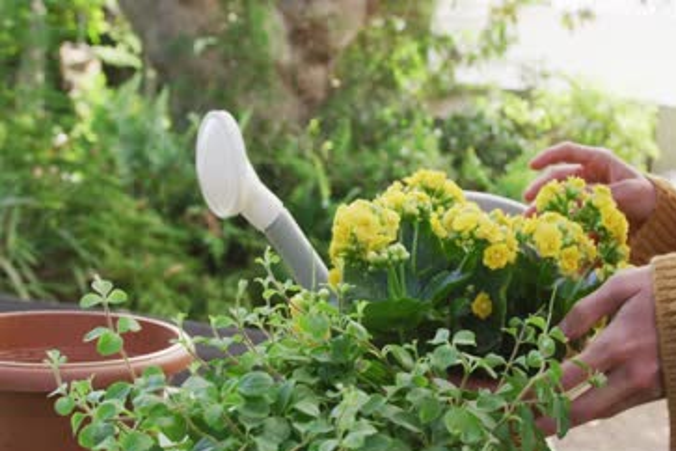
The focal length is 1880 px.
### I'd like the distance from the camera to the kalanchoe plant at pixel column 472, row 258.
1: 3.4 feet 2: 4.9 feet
2: 4.9 feet

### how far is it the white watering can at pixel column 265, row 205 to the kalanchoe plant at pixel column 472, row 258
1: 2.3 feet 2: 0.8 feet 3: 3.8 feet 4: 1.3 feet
2: 0.8 feet

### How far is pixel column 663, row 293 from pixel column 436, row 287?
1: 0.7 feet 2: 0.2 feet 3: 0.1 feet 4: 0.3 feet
1: 0.7 feet

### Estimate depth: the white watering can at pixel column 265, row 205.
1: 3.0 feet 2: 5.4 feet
2: 5.4 feet

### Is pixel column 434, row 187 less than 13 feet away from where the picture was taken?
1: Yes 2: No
1: Yes

